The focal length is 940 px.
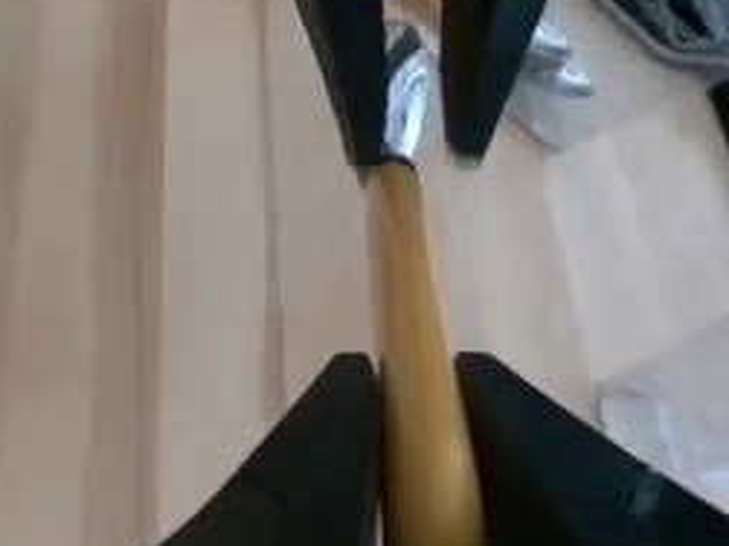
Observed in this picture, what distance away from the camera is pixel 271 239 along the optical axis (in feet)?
1.025

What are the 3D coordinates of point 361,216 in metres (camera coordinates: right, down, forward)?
(-0.002, -0.022, 0.354)

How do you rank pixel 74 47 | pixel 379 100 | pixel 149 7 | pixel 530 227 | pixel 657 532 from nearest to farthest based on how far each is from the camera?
pixel 657 532
pixel 379 100
pixel 74 47
pixel 149 7
pixel 530 227

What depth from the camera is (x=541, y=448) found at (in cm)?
8.1

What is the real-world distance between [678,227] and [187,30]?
0.374m

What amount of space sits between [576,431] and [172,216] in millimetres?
215

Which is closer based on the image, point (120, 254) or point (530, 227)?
point (120, 254)

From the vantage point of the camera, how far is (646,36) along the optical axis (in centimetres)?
69.4

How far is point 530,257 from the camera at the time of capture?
0.436 m

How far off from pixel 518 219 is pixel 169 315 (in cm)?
22.1

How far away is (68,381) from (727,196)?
56.6cm

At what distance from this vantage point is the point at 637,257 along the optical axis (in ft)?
1.729

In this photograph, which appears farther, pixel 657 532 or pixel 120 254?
pixel 120 254

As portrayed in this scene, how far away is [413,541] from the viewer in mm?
84

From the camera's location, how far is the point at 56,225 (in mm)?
252

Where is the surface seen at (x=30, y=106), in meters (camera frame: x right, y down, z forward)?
(-0.096, -0.048, 0.261)

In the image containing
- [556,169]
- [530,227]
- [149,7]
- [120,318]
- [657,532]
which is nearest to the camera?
[657,532]

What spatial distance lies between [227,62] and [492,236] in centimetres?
14.9

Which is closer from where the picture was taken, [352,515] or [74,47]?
[352,515]

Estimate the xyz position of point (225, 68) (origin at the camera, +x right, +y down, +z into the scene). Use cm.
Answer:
(-5.0, -7.3, 33.0)

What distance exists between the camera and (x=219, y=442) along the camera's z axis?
0.263 meters

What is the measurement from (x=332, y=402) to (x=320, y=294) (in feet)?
0.755

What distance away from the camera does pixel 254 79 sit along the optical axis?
13.37 inches
